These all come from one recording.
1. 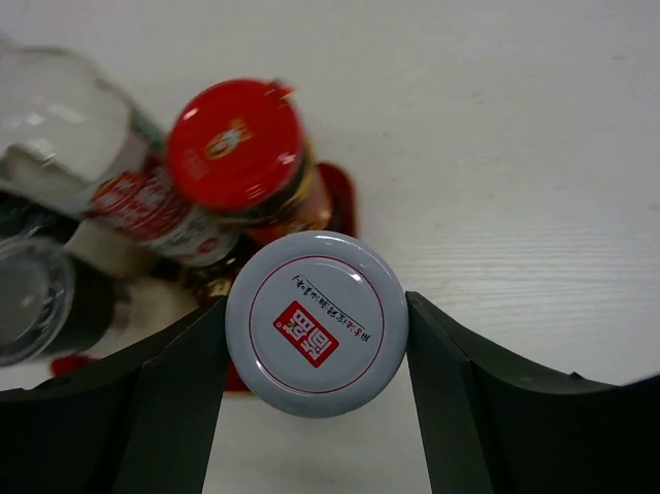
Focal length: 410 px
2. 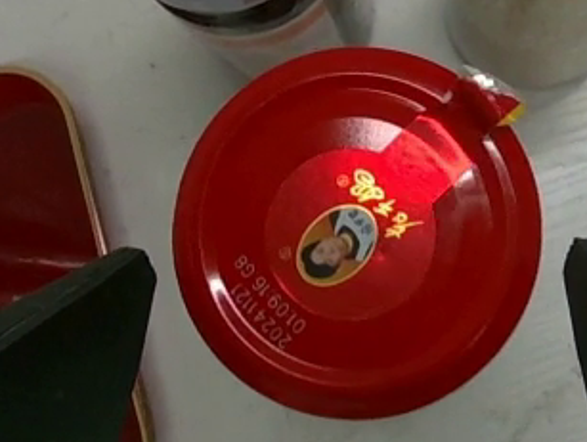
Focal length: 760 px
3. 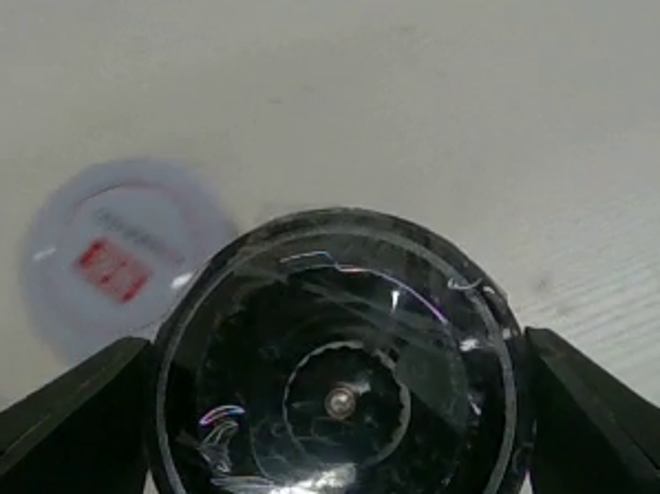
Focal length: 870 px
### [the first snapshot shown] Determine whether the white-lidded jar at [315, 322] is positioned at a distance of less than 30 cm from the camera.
Yes.

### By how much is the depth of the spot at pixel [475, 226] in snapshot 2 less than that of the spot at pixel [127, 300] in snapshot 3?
11.7 cm.

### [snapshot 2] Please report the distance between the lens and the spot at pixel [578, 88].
25.5 cm.

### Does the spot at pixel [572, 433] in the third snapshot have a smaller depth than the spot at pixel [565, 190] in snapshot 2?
Yes.

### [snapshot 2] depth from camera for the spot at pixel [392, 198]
12.9 cm.

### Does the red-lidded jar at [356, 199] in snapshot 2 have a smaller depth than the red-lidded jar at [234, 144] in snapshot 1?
Yes.

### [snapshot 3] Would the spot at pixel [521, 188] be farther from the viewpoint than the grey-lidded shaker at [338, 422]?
Yes.

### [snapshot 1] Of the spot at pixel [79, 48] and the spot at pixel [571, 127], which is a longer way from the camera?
The spot at pixel [79, 48].

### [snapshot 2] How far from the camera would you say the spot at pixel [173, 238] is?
13.8 cm.

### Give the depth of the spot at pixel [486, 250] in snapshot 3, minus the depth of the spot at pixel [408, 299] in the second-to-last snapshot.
20.1 cm.

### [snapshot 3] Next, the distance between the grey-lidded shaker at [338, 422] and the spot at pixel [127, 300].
12.3 cm.

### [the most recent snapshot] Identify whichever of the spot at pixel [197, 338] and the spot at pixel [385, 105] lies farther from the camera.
The spot at pixel [385, 105].

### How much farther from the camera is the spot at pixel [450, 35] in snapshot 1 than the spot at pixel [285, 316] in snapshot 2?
20.9 cm.

